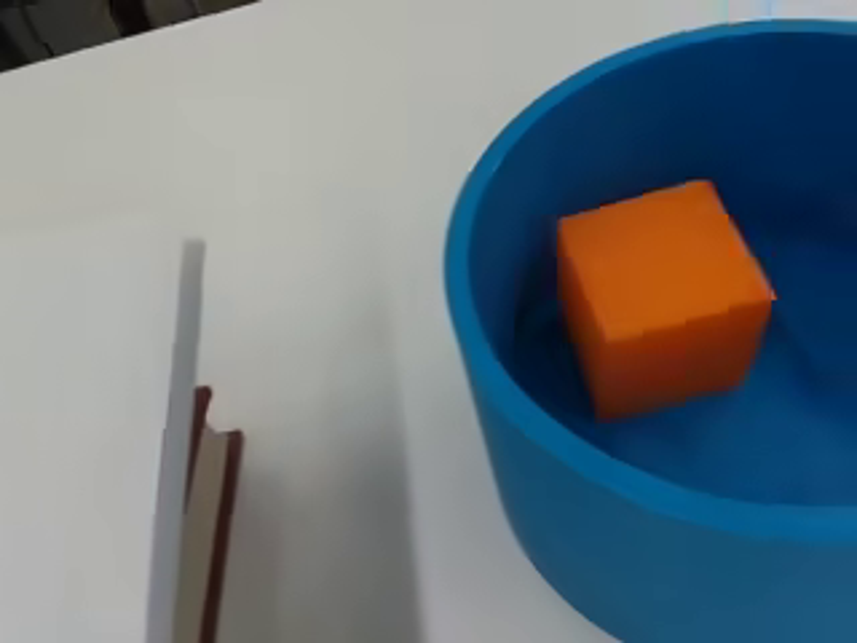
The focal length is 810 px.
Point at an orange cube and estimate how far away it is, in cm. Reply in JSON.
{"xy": [660, 293], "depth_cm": 25.0}
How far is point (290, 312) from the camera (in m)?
0.358
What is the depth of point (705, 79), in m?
0.245
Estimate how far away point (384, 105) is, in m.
0.432
